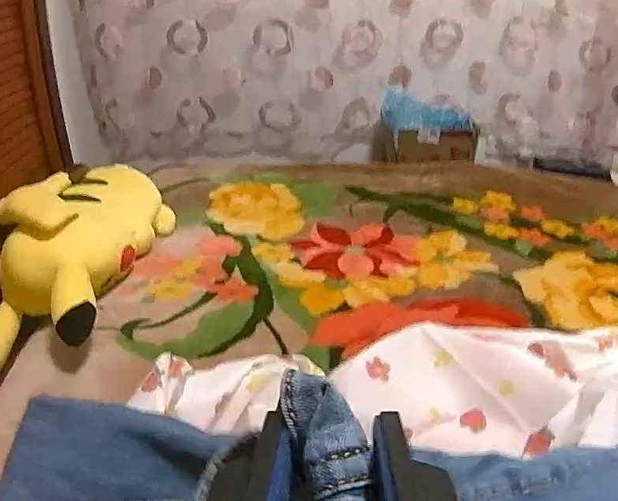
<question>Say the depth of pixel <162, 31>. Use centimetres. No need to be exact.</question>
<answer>163</answer>
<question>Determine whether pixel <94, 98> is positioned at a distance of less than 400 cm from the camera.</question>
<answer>Yes.</answer>
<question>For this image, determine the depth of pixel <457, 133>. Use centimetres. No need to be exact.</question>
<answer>160</answer>
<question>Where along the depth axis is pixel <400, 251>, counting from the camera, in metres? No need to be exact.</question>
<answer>0.89</answer>
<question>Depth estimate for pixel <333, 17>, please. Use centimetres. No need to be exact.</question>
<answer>161</answer>
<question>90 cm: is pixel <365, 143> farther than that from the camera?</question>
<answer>Yes.</answer>
